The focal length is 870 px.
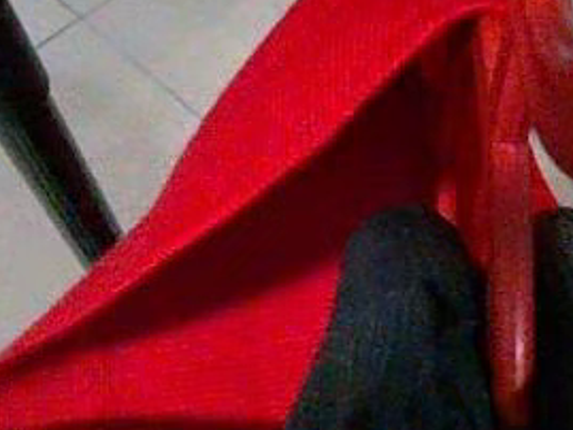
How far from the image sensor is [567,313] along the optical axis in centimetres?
6.6

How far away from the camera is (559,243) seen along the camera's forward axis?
0.240ft

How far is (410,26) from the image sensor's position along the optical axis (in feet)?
0.308

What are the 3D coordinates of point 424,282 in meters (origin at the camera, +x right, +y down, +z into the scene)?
(0.011, 0.006, 0.070)

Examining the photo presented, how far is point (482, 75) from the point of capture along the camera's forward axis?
8.3cm

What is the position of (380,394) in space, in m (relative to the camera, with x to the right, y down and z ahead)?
(0.007, 0.013, 0.062)

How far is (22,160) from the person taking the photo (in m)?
0.330

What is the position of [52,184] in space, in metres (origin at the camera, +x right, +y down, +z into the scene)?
(-0.089, -0.013, 0.344)

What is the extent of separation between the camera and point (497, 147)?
0.242 ft

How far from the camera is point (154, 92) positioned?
1.060 m

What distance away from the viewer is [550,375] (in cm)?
6.4

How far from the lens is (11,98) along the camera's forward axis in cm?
29.7
